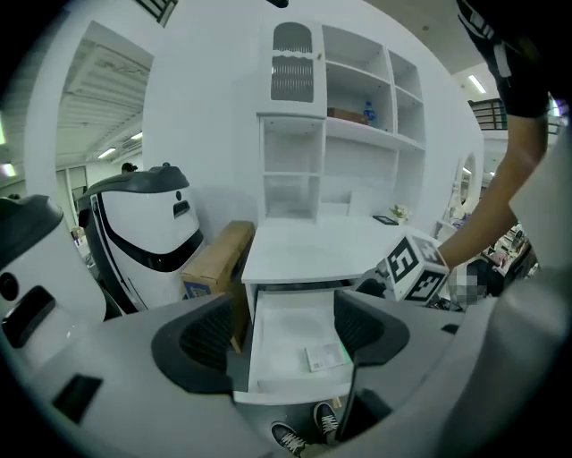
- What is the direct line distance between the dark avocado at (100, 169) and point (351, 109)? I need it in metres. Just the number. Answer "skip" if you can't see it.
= skip
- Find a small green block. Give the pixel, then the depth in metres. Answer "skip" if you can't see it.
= skip
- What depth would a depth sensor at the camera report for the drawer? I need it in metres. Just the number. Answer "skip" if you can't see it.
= 0.337
